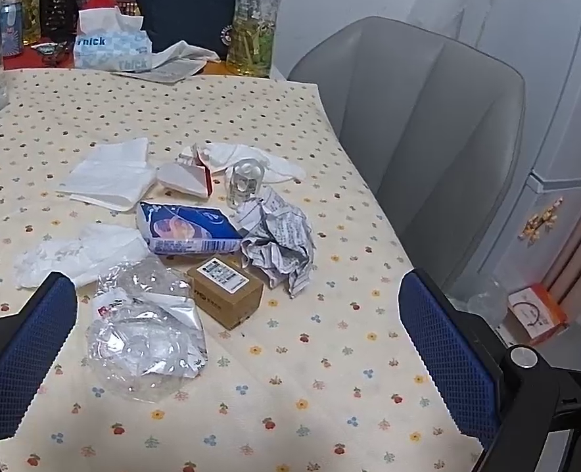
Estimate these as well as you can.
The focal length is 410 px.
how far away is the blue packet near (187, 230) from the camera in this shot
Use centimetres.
29.5 centimetres
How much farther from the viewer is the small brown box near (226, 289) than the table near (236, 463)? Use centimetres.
6.5 centimetres
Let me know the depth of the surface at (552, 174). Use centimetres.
97.3 centimetres
